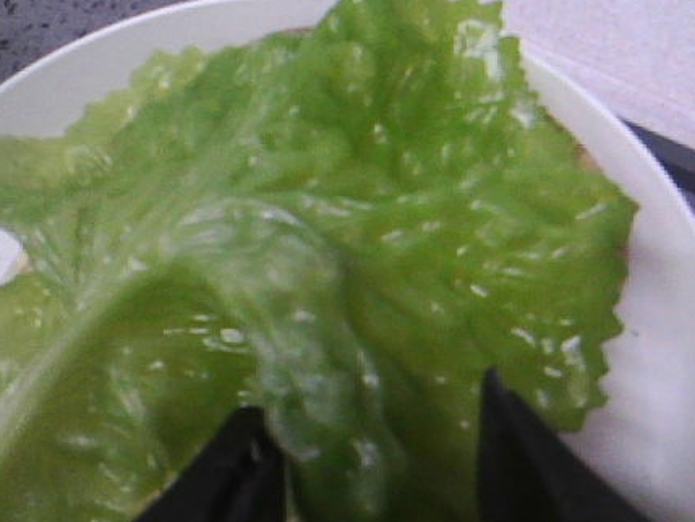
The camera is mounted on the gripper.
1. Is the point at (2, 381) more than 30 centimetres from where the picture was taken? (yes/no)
no
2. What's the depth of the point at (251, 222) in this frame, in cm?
12.1 centimetres
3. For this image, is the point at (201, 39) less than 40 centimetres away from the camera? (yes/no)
yes
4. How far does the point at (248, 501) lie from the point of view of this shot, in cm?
9.6 centimetres
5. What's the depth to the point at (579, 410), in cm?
12.9 centimetres
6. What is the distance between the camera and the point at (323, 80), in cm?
13.2 centimetres
